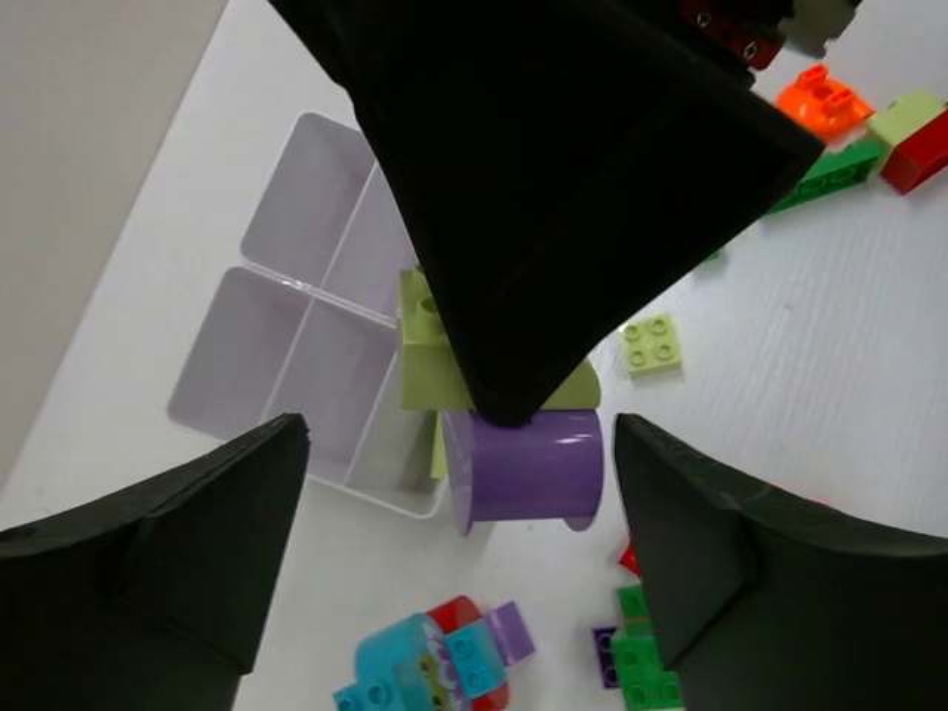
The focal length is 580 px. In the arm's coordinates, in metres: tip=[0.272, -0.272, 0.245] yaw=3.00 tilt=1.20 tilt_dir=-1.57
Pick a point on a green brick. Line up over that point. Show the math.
Green brick: pixel (913, 110)
Where the gripper would land: (455, 426)
Gap right in the image: about 0.190 m
Gap up in the image: about 0.195 m
Image right, in the arm's axes = (cos(yaw), sin(yaw)) = (cos(3.00), sin(3.00)) = (-0.990, 0.141)
Image up, in the arm's axes = (-sin(yaw), cos(yaw)) = (-0.141, -0.990)
Move = gap right * image right + gap up * image up = 0.190 * (-0.990, 0.141) + 0.195 * (-0.141, -0.990) = (-0.216, -0.166) m
New position = tip + move = (0.272, -0.272) + (-0.216, -0.166) = (0.056, -0.438) m
Length of the move = sqrt((-0.216)^2 + (-0.166)^2) = 0.272 m
Lined up to begin with (within 0.02 m)? 0.272 >= 0.02, so no
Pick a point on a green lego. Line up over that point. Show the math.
Green lego: pixel (649, 339)
Where the gripper would land: (455, 426)
Gap right in the image: about 0.038 m
Gap up in the image: about 0.084 m
Image right, in the arm's axes = (cos(yaw), sin(yaw)) = (cos(3.00), sin(3.00)) = (-0.990, 0.141)
Image up, in the arm's axes = (-sin(yaw), cos(yaw)) = (-0.141, -0.990)
Move = gap right * image right + gap up * image up = 0.038 * (-0.990, 0.141) + 0.084 * (-0.141, -0.990) = (-0.049, -0.078) m
New position = tip + move = (0.272, -0.272) + (-0.049, -0.078) = (0.223, -0.350) m
Length of the move = sqrt((-0.049)^2 + (-0.078)^2) = 0.092 m
Lined up to begin with (within 0.02 m)? 0.092 >= 0.02, so no
